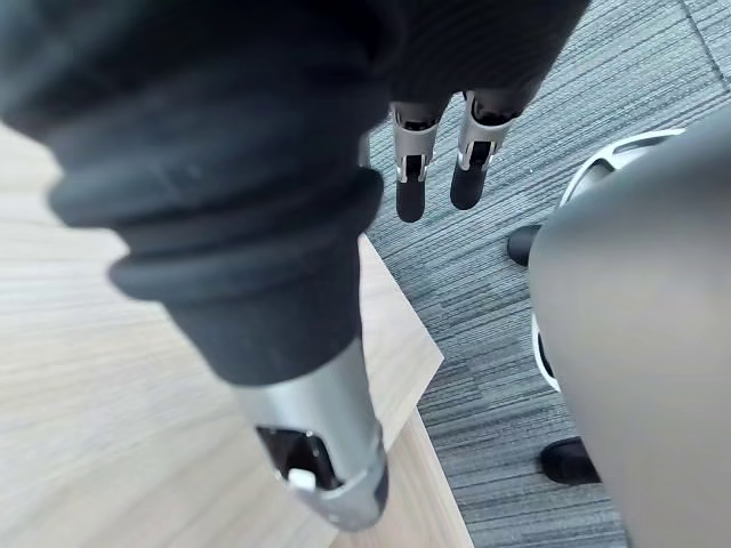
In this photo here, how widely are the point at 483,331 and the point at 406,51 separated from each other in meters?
0.572

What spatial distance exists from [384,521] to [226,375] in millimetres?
680

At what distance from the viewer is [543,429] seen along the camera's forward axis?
1.849 feet

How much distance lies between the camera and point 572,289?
12.8 centimetres

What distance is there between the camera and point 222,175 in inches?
1.83

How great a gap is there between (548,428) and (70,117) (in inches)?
26.47

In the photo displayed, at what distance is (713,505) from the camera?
9.2cm

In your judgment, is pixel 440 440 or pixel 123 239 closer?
pixel 123 239

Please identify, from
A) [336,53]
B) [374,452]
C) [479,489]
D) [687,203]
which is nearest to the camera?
[336,53]

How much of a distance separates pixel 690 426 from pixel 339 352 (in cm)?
10.5

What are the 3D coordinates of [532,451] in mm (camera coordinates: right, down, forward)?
(294, 270, 571)

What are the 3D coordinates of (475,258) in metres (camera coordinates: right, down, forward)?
(0.204, -0.050, 0.583)

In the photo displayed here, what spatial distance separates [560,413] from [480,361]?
0.466 ft

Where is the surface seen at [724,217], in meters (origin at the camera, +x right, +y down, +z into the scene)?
(0.099, -0.019, 0.091)

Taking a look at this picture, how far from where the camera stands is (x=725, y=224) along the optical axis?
0.296 feet

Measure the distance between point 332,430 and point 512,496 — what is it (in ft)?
2.209

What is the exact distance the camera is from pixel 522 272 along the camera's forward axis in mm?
558

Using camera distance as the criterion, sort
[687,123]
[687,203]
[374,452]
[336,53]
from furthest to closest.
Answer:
1. [687,123]
2. [687,203]
3. [374,452]
4. [336,53]

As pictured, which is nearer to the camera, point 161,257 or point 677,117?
point 161,257

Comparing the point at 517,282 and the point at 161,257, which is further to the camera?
the point at 517,282

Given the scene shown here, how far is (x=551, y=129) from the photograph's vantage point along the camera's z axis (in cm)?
52.5

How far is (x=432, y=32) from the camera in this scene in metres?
0.066

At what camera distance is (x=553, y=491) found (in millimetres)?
564
